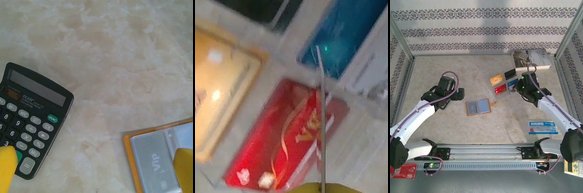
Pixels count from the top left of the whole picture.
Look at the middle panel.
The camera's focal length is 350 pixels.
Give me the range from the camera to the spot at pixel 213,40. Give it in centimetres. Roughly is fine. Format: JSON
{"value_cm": 22}
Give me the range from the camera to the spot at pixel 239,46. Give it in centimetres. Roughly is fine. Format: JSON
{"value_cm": 23}
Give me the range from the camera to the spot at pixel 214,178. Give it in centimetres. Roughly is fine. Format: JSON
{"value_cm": 36}
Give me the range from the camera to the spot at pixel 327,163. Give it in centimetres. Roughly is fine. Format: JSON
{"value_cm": 28}
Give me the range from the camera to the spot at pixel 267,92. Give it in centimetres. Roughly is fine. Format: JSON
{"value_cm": 22}
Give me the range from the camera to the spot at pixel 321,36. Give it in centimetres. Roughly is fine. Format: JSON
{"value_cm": 21}
